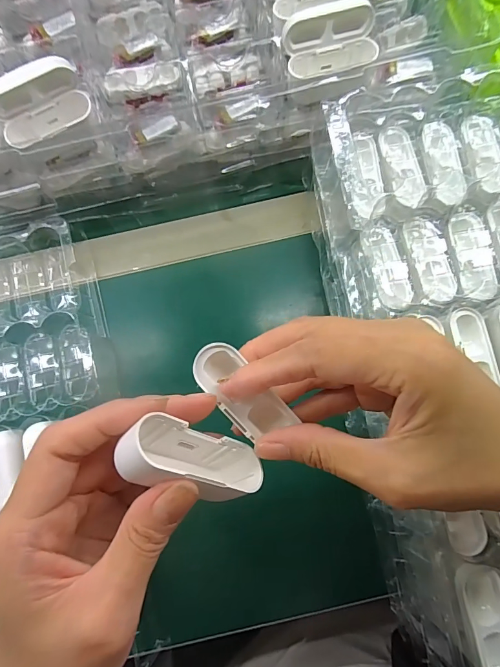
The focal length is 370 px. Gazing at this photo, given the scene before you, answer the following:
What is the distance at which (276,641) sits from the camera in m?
0.342

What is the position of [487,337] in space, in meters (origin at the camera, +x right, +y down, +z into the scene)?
(0.151, 0.003, 0.238)

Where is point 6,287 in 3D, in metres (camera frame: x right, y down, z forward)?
(-0.214, -0.040, 0.323)

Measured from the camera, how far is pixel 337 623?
33.2 cm

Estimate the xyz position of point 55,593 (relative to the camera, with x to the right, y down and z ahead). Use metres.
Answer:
(-0.072, 0.097, 0.131)

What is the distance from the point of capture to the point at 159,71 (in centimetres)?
32.1

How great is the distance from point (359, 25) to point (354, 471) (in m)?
0.310

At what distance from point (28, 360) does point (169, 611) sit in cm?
23.2

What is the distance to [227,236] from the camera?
34.0cm

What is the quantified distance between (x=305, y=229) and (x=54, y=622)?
318 mm

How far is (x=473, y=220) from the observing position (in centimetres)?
27.8

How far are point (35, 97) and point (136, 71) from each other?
0.296 feet

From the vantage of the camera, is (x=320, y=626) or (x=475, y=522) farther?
(x=320, y=626)

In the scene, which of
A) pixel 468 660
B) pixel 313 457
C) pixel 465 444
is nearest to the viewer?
pixel 465 444

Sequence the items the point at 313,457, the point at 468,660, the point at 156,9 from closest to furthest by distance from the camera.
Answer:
1. the point at 313,457
2. the point at 468,660
3. the point at 156,9

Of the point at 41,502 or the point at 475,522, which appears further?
the point at 475,522

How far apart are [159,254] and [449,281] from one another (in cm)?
23.8

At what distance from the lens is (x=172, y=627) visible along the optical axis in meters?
0.264

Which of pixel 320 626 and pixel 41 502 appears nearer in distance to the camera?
pixel 41 502

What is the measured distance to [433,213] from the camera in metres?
0.276

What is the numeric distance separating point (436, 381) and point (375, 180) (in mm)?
206

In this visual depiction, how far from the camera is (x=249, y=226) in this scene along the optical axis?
344 millimetres

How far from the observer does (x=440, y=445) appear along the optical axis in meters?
0.135
